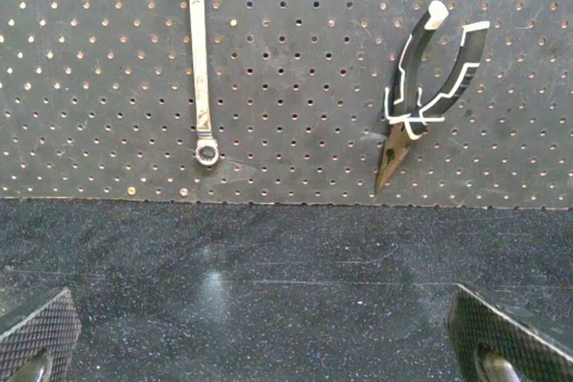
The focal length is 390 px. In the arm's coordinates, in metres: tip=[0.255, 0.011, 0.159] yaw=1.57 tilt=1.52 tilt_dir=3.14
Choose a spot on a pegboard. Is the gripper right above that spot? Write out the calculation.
Pegboard: pixel (36, 72)
Going straight down, the gripper lands: below the picture
Gap right in the picture ≈ -0.204 m
Gap up in the picture ≈ 0.252 m
Picture right, in the arm's axes = (cos(yaw), sin(yaw)) = (cos(1.57), sin(1.57)) = (0.001, 1.000)
Picture up, in the arm's axes = (-sin(yaw), cos(yaw)) = (-1.000, 0.001)
Move = gap right × picture right + gap up × picture up = -0.204 × (0.001, 1.000) + 0.252 × (-1.000, 0.001) = (-0.252, -0.204) m
New position = tip + move = (0.255, 0.011) + (-0.252, -0.204) = (0.003, -0.193) m
Distance to move = √((-0.252)² + (-0.204)²) = 0.324 m
Lined up (within 0.02 m)? 0.324 ≥ 0.02, so no
